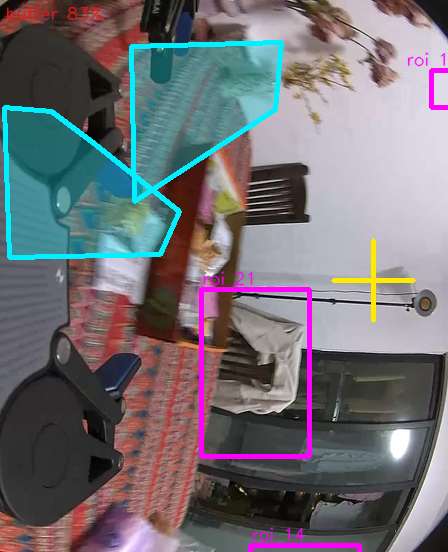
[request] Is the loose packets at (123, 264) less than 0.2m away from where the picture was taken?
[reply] no
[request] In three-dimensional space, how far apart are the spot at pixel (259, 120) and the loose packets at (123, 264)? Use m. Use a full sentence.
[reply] The estimated distance from the loose packets at (123, 264) to the spot at pixel (259, 120) is 0.815m.
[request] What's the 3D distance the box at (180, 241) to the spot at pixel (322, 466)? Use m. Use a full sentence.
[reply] distance from the box at (180, 241) to the spot at pixel (322, 466) is roughly 2.551m
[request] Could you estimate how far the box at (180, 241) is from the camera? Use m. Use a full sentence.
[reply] As far as I can tell, the box at (180, 241) is 0.339m from the camera.
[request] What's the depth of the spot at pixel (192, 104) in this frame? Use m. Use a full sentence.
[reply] Measured from the camera, the spot at pixel (192, 104) is 0.438m away.
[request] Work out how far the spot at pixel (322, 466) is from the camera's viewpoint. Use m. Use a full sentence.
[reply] From where the picture was taken, the spot at pixel (322, 466) is about 1.694m away.
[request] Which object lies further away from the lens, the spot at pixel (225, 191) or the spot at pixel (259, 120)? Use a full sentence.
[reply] Comparing the spot at pixel (225, 191) with the spot at pixel (259, 120), the object at greater depth is the spot at pixel (259, 120).
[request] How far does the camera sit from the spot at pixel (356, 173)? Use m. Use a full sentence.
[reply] The camera is separated from the spot at pixel (356, 173) by 0.891m.
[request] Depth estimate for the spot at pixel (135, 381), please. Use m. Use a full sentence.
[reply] The camera sees the spot at pixel (135, 381) at a depth of 0.333m.
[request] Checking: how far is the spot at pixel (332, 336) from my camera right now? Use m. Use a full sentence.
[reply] The spot at pixel (332, 336) lies at roughly 1.699m from the camera.
